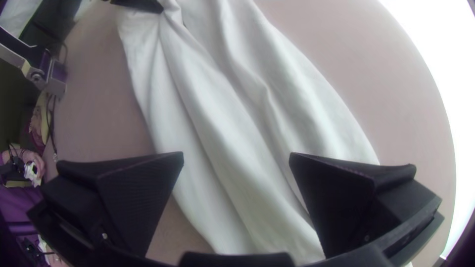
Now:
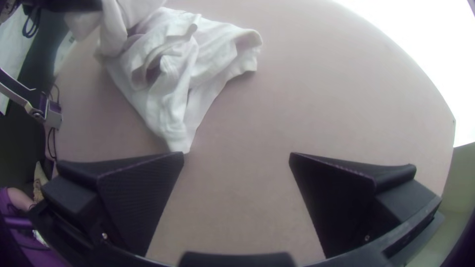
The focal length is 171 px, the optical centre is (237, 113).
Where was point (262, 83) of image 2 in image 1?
hidden
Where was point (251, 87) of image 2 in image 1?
hidden
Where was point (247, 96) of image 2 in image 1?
hidden
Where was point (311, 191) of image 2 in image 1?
on the gripper
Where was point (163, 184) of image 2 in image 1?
on the gripper
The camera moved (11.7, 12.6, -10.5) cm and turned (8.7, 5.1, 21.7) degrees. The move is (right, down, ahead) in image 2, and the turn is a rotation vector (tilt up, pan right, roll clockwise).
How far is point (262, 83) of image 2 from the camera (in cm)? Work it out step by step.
Same point in image 1: hidden, so can't triangulate
Estimated depth ≈ 23.2 cm
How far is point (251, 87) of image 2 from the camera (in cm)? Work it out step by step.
Same point in image 1: hidden, so can't triangulate
Estimated depth ≈ 23.3 cm
